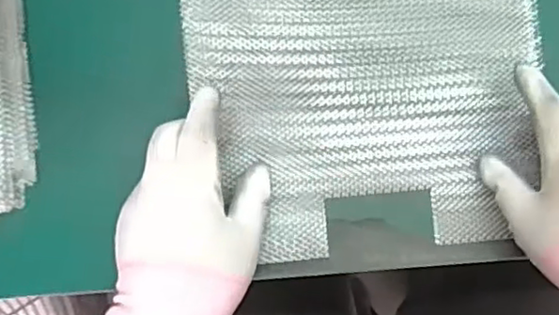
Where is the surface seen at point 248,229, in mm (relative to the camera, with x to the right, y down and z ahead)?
(-17, 45, 404)

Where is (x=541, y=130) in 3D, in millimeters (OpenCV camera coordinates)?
(164, -18, 378)

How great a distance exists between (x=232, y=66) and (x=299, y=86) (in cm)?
4.7

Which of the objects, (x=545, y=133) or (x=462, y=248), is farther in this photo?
(x=462, y=248)

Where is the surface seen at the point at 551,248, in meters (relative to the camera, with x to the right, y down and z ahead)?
(0.172, 0.057, 0.378)

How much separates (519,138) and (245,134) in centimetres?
18.9

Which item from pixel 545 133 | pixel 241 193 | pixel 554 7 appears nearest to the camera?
pixel 545 133

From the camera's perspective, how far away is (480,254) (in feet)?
1.418

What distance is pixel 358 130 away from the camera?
0.458m

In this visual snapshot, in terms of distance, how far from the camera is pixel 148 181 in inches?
15.87

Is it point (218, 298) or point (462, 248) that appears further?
point (462, 248)

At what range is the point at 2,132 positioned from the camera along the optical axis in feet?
1.478

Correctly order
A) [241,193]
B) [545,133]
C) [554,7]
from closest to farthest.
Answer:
1. [545,133]
2. [241,193]
3. [554,7]

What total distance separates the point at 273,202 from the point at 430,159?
114mm

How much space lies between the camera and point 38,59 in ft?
1.705

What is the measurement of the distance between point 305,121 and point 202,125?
0.084 metres

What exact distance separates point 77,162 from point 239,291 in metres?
0.210

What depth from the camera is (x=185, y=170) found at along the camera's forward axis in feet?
1.300

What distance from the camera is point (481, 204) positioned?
43.0cm

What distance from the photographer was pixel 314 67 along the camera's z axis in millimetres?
464

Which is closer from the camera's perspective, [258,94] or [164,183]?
[164,183]

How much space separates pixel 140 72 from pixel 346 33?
0.594 ft

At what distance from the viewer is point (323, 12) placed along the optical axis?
47.0 cm
